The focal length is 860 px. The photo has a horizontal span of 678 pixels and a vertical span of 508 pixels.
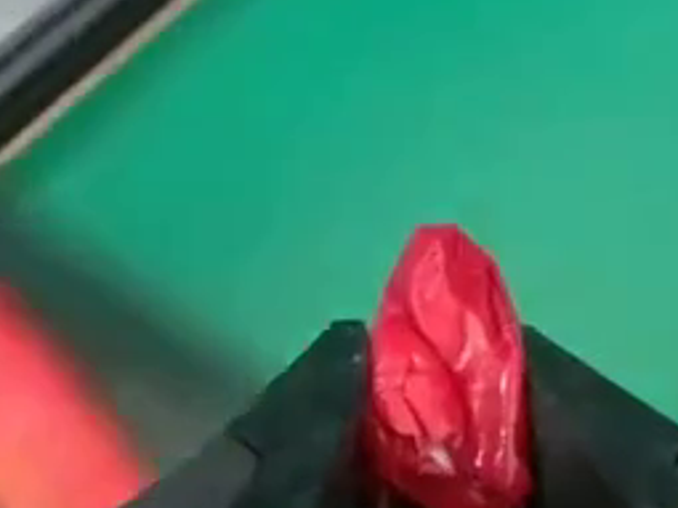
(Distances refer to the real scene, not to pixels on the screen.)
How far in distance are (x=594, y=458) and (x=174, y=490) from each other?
35mm

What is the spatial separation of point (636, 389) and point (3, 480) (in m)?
0.171

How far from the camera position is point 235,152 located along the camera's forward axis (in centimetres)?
29.8

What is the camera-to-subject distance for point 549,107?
0.299 metres

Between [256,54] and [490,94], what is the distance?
0.088 m

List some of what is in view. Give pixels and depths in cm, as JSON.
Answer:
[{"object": "small red chili", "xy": [450, 373], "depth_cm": 9.1}]

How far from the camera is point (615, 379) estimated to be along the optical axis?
0.248 meters

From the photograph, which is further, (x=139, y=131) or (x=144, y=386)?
(x=139, y=131)

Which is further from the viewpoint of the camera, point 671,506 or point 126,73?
point 126,73

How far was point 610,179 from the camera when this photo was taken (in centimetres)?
28.2

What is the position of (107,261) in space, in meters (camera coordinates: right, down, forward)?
(-0.075, 0.002, 0.277)

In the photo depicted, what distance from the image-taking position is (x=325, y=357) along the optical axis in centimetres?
9.6

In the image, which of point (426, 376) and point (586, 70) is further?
point (586, 70)

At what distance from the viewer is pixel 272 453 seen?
7.2cm

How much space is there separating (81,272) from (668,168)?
194 millimetres

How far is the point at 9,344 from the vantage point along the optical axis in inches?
9.21

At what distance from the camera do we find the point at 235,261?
0.904 feet

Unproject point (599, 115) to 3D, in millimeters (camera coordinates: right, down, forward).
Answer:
(90, -48, 296)
